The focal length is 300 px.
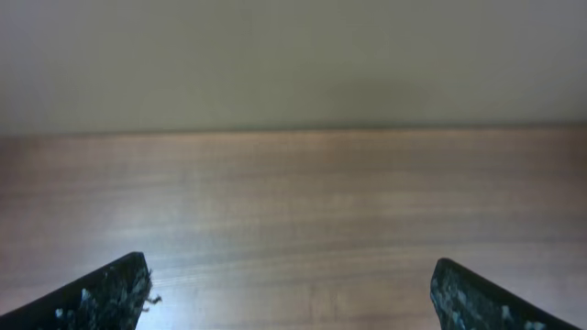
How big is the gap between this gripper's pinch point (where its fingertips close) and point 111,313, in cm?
5.1

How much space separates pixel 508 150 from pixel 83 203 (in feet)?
2.548

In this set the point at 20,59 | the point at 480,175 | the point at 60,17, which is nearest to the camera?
the point at 60,17

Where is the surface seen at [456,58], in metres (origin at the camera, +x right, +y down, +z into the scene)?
(0.253, -0.168, 0.459)

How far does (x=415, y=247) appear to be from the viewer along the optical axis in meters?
0.465

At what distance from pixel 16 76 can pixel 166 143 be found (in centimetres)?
23.3

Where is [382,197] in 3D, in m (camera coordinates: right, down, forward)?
(0.151, 0.054, 0.510)

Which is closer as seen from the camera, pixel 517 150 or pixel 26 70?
pixel 26 70

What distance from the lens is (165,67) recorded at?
45.0cm

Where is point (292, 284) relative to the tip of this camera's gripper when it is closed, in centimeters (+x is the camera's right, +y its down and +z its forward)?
(-0.2, 13.9, 33.8)

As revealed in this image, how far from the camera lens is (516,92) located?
0.526 metres

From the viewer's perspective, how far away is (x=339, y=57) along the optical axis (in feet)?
1.475

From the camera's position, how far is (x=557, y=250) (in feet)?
1.537

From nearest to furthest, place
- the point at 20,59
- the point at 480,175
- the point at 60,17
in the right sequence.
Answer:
the point at 60,17 < the point at 20,59 < the point at 480,175

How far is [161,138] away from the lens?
564mm

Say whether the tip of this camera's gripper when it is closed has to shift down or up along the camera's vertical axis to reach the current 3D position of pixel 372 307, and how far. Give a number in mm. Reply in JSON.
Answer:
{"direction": "down", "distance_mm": 167}

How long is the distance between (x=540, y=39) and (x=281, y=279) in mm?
522

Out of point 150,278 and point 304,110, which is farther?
point 304,110

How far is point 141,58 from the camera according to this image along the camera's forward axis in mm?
434

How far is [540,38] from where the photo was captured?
435 mm

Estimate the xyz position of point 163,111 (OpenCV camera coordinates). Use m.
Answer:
(-0.232, -0.098, 0.529)

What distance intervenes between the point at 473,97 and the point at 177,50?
505 millimetres

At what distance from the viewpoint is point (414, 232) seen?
479mm

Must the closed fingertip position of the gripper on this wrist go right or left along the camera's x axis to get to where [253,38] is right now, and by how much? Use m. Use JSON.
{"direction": "left", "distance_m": 0.056}

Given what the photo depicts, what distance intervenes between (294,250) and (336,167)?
0.555ft

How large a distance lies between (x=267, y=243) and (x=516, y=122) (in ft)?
1.819
